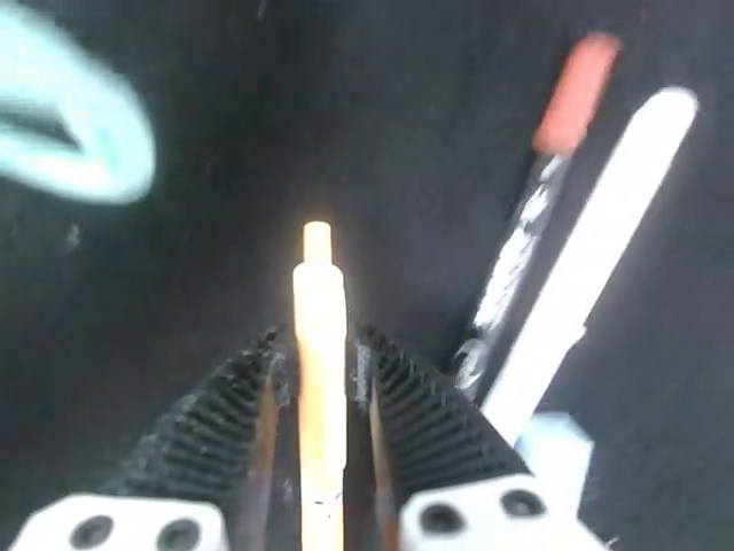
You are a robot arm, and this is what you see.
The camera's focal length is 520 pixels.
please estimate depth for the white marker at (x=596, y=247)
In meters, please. 0.133 meters
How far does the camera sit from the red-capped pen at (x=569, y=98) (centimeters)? 12.4 centimeters
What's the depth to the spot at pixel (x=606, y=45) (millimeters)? 123 millimeters
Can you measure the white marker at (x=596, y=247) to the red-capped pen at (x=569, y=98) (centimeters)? 3.8 centimeters
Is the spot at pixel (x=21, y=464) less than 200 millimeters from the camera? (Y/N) Y
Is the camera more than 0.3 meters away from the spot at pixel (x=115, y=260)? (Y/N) N
